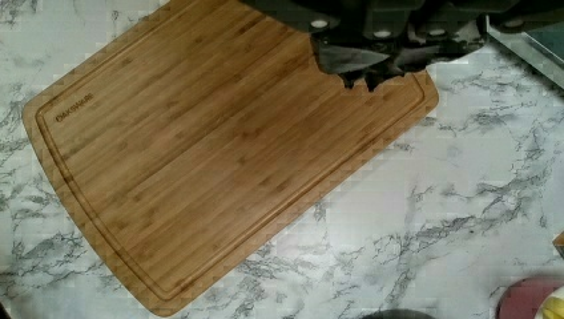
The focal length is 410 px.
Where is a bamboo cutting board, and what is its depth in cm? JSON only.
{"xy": [200, 153], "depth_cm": 46.0}
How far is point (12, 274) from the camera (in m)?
0.45
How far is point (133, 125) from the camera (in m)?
0.47
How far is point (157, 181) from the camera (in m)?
0.45
